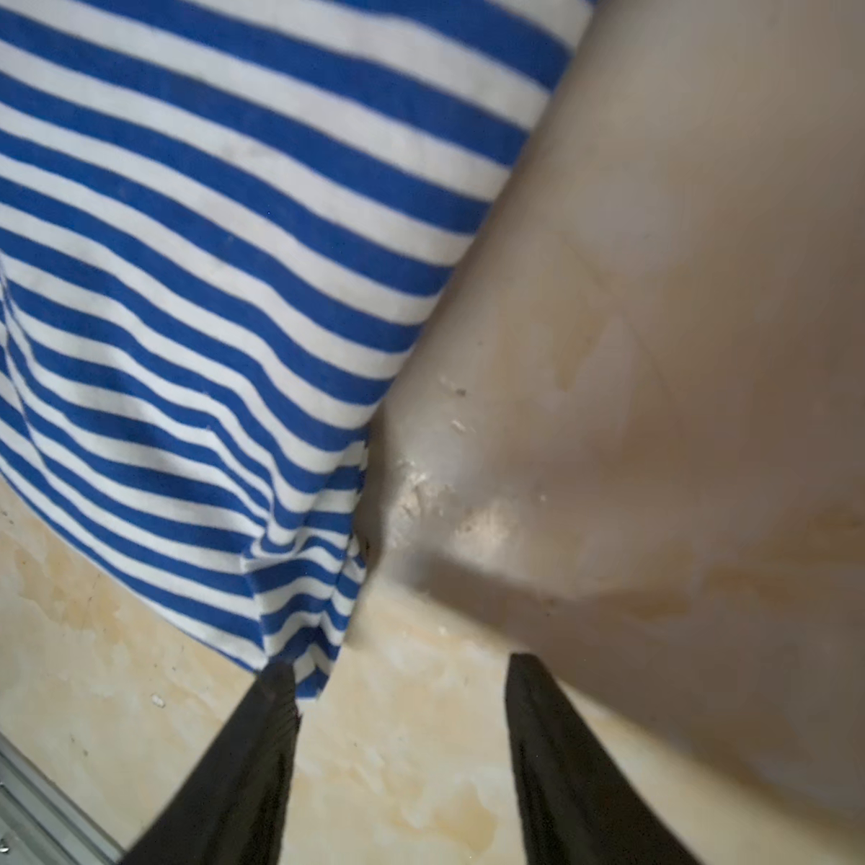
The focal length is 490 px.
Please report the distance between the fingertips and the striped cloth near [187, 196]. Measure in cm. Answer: 9.5 cm, roughly.
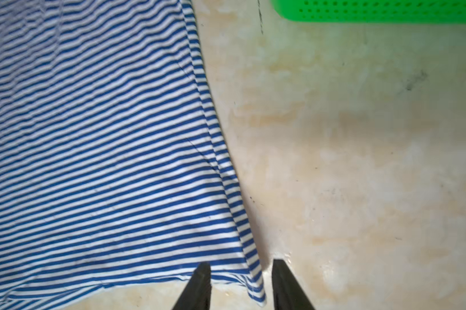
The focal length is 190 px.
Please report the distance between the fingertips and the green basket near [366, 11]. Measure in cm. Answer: 21.6 cm, roughly.
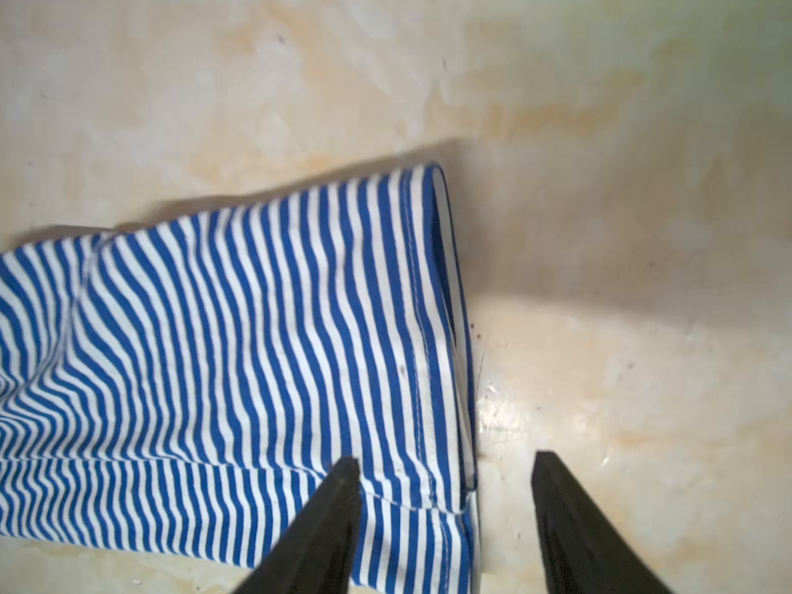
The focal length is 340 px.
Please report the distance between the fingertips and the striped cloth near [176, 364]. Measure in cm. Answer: 16.0 cm, roughly.
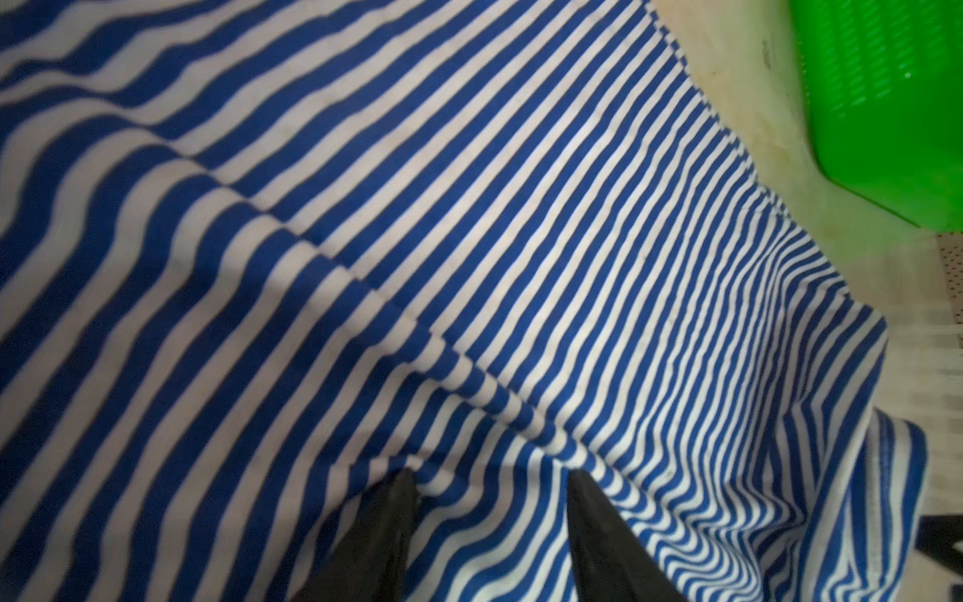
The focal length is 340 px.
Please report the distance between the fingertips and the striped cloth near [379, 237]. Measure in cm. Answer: 7.4 cm, roughly.
